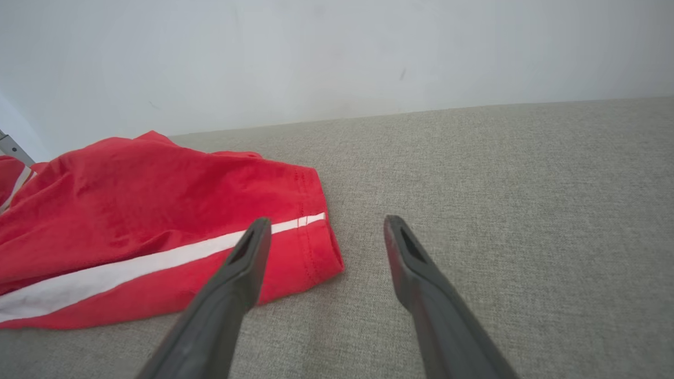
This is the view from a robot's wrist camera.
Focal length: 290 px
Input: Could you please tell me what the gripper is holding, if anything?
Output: Nothing; the gripper is empty.
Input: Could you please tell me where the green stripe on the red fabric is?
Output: The stripe is white, not green.
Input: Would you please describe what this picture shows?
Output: A red piece of clothing with a white stripe lies on a grey fabric surface in front of a pale wall, with two dark gripper fingers in the foreground.
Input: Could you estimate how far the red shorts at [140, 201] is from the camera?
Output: Close to 196 mm.
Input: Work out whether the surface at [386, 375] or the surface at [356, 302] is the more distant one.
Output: The farther one is the surface at [356, 302].
